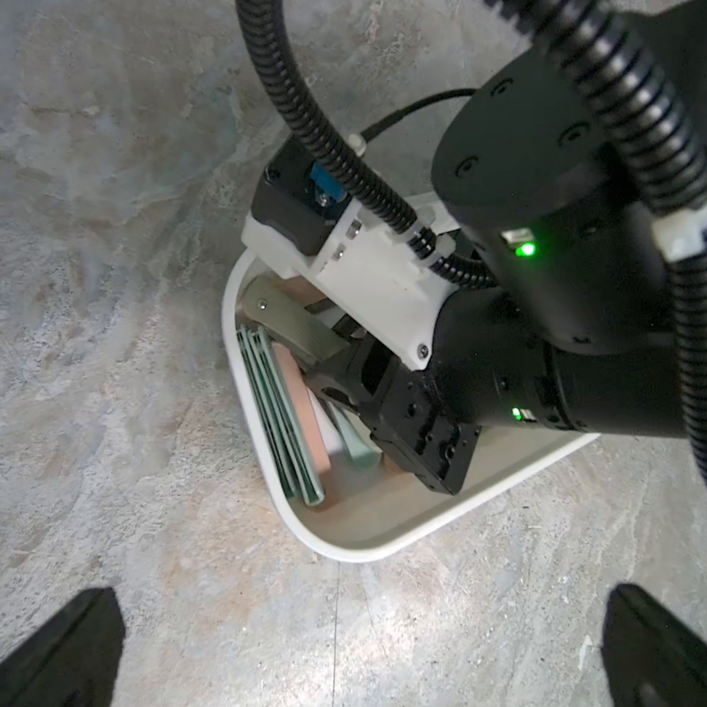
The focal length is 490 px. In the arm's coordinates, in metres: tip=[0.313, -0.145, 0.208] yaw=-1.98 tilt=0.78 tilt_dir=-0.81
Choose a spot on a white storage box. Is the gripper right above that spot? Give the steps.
White storage box: pixel (382, 510)
Going straight down, the gripper lands at: (225, 509)
Gap right in the image ≈ 0.083 m
Gap up in the image ≈ -0.001 m
Image right, in the arm's axes = (cos(yaw), sin(yaw)) = (cos(-1.98), sin(-1.98)) = (-0.398, -0.917)
Image up, in the arm's axes = (-sin(yaw), cos(yaw)) = (0.917, -0.398)
Move = gap right · image right + gap up · image up = 0.083 · (-0.398, -0.917) + (-0.001) · (0.917, -0.398) = (-0.034, -0.076) m
Goal = tip + move = (0.313, -0.145) + (-0.034, -0.076) = (0.279, -0.221) m
Length of the move = √((-0.034)² + (-0.076)²) = 0.083 m
Lined up (within 0.02 m)? 0.083 ≥ 0.02, so no
